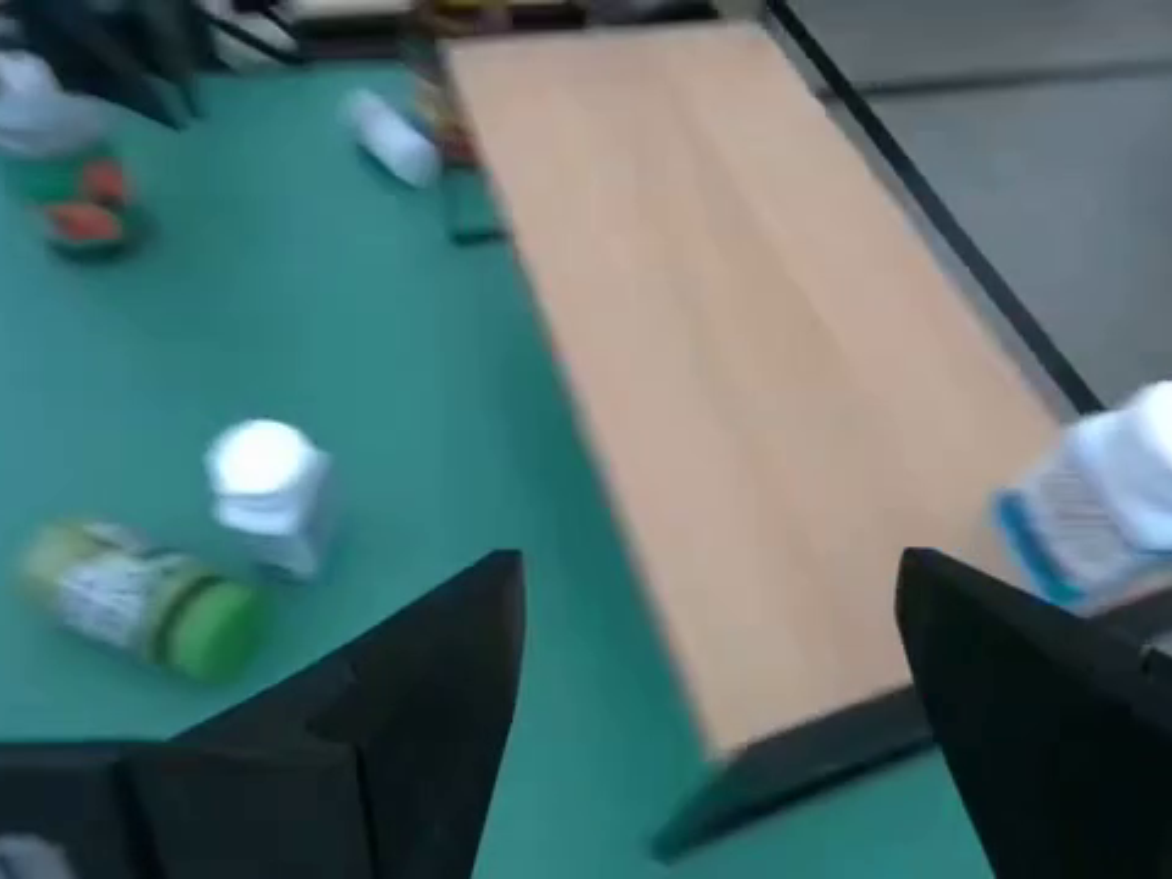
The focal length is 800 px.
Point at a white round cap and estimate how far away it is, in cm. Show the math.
Pixel: (264, 452)
Edges: (208, 457), (313, 457)
Apparent span = 313 − 208 = 105 px
Physical span ≈ 4.4 cm
Depth = focal length × physical span / apparent span = 800 × 4.4 / 105 = 33.5 cm
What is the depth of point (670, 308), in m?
0.343
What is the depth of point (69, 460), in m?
0.423
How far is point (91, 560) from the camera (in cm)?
34.6
